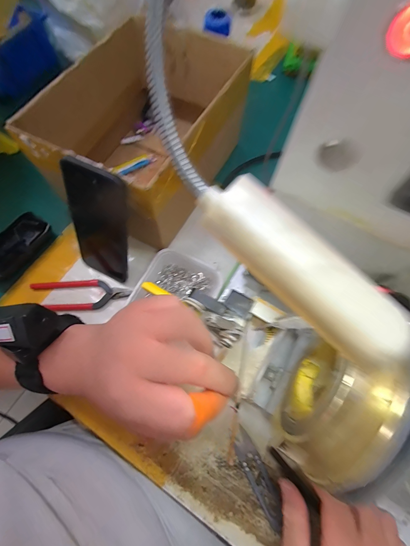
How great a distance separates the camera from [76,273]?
368mm

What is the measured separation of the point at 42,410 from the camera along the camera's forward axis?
395 millimetres

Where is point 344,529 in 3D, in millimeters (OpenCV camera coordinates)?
(116, 215, 213)

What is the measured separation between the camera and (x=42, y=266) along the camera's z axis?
1.201 feet

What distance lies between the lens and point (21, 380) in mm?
218

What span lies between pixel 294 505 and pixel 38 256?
1.439 feet

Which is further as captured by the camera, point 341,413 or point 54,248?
point 54,248

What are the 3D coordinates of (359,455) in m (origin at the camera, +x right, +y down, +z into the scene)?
(0.081, 0.096, 0.135)

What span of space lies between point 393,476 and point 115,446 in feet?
0.915

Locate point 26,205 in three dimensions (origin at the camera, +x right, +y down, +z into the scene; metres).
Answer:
(-0.316, -0.118, 0.426)

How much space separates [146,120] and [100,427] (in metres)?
0.504

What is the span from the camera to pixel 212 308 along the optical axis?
220 millimetres

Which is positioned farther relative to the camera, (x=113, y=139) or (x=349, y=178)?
(x=113, y=139)

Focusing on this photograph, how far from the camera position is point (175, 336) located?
0.542 feet

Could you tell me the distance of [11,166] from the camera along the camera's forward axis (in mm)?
428

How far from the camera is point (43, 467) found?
0.873 feet

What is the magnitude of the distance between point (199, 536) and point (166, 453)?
0.101 m

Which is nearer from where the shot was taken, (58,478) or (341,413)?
(341,413)

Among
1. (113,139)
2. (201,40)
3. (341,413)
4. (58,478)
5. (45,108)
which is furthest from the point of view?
(113,139)

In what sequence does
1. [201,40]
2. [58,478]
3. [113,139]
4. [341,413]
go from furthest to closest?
1. [113,139]
2. [201,40]
3. [58,478]
4. [341,413]

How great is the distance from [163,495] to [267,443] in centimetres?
14.0

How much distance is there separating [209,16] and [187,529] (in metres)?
0.652

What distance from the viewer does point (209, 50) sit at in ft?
1.209
